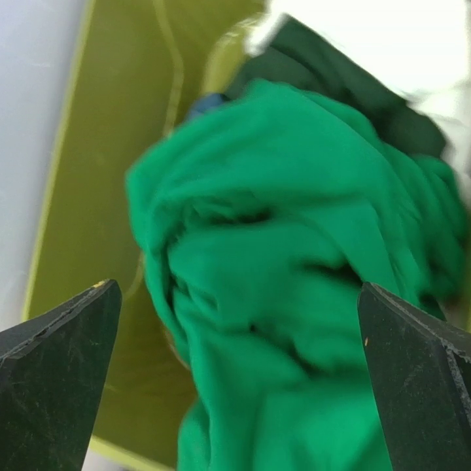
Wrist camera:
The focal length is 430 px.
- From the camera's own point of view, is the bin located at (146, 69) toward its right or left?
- left
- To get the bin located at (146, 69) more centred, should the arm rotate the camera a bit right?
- no
